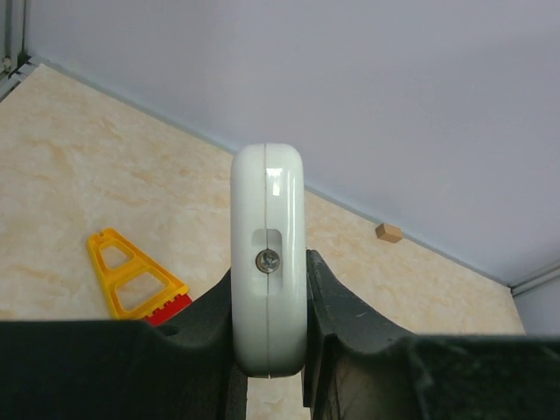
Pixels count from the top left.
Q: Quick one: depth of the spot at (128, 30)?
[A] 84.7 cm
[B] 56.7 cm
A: B
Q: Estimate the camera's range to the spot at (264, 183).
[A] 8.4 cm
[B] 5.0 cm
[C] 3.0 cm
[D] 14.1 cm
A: A
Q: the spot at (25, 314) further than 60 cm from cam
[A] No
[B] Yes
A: A
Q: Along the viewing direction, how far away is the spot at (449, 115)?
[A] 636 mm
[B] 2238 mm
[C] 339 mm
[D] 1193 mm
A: A
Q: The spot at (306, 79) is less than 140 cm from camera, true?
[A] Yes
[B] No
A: A
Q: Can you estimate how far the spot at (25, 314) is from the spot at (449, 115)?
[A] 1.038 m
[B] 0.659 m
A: B
